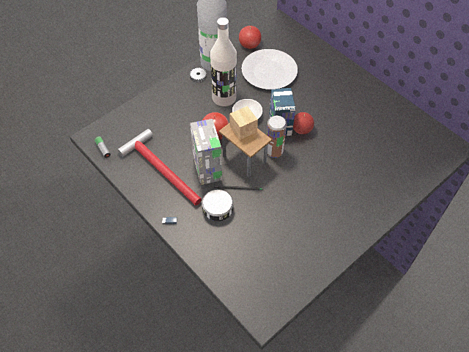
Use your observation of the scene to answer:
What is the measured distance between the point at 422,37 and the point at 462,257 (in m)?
1.217

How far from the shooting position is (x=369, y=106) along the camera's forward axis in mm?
1718

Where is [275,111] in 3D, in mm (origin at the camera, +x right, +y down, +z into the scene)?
(115, -183, 1556)

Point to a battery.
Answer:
[102,147]

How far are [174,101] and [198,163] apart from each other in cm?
34.2

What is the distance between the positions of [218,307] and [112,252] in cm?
52.9

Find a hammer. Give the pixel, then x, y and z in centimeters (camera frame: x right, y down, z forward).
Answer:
(158,164), at (-21.5, -3.2, 156.2)

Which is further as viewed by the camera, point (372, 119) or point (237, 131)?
point (372, 119)

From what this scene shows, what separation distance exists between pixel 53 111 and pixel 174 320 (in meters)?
1.302

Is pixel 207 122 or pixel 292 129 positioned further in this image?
pixel 292 129

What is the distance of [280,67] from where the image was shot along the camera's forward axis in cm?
180.8

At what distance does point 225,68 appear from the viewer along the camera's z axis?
5.196 ft

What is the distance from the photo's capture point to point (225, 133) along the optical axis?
151.4 centimetres

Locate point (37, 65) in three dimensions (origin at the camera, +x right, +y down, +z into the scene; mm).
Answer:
(-1083, -607, 3040)

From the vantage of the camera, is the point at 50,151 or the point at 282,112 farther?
the point at 50,151

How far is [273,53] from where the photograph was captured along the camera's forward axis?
6.004ft

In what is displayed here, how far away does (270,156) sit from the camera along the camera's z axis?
1.603 metres

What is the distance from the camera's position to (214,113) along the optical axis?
160.8 centimetres

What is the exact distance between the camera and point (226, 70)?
1589mm
